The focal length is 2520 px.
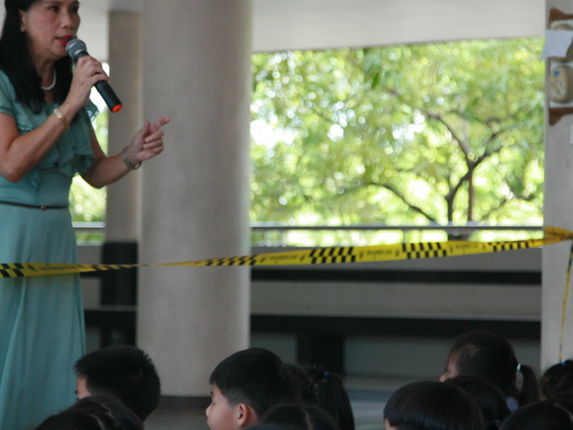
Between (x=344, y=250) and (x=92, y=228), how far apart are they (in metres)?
18.0

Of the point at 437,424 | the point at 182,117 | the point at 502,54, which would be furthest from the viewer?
the point at 502,54

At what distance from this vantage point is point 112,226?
72.5 ft

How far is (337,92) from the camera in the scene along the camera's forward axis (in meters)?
46.2

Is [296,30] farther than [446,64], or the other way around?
[446,64]

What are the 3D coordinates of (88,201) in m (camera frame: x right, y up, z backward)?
(-4.27, 0.30, -54.37)

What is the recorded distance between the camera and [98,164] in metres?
6.73

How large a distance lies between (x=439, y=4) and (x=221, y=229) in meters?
8.21

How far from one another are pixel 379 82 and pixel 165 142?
30.6 metres

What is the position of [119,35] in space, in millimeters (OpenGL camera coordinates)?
(-1444, 1549, -21760)

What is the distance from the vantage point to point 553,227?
353 inches

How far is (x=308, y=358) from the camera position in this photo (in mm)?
21153

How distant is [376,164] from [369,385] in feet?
88.6

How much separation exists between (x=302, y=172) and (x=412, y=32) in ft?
75.5

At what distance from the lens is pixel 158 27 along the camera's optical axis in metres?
13.7

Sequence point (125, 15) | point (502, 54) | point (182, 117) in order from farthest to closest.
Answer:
point (502, 54) > point (125, 15) > point (182, 117)

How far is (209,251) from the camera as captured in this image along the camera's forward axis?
13.8 metres

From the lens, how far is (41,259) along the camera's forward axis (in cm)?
638

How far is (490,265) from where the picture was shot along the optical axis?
2074 cm

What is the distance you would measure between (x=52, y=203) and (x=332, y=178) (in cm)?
4062

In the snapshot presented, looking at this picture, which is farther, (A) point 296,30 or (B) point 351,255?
(A) point 296,30

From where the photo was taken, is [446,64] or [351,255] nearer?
[351,255]

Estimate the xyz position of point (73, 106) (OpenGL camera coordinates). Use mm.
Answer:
(-513, 261, -6086)
